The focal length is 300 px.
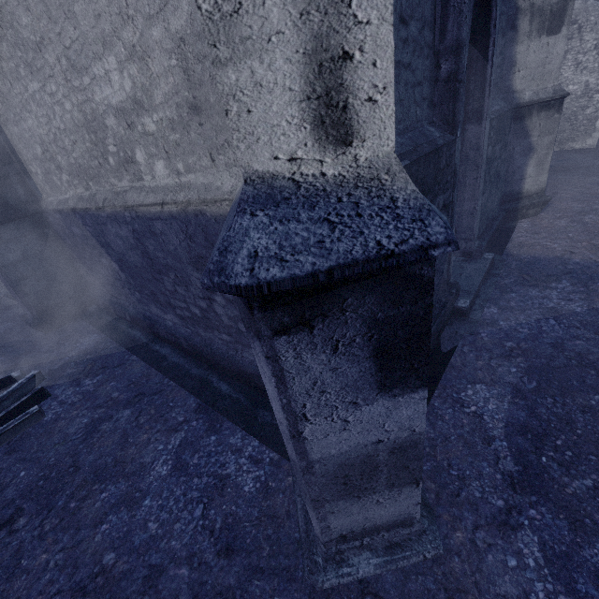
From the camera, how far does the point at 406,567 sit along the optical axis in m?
2.14

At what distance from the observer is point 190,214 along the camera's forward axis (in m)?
2.65

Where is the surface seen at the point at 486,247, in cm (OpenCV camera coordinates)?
(344, -96, 552)

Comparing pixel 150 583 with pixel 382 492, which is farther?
pixel 150 583

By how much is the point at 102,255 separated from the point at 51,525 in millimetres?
3716

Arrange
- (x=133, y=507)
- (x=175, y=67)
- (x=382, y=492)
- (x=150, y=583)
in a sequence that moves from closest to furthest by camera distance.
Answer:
(x=382, y=492)
(x=175, y=67)
(x=150, y=583)
(x=133, y=507)

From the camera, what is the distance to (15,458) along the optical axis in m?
3.68

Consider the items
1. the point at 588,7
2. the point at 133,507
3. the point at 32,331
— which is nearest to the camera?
the point at 133,507

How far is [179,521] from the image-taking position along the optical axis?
8.83 ft

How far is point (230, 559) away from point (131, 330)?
4.49 meters

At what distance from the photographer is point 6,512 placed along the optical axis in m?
3.09

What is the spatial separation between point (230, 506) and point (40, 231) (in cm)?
663

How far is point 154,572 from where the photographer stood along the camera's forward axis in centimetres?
240

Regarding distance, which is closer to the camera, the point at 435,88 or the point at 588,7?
the point at 435,88

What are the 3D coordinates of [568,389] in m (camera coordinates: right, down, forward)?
(2.76, 0.93, 3.08)

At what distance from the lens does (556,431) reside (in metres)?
2.74

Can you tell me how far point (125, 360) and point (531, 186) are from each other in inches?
355

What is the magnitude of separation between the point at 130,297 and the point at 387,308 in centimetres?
548

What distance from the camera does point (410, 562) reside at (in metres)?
1.83

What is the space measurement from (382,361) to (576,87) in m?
15.9

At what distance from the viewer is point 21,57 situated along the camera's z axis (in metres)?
3.54

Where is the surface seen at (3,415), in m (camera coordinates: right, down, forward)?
(-4.07, 1.59, 4.11)

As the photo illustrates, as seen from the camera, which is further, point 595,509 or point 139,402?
point 139,402
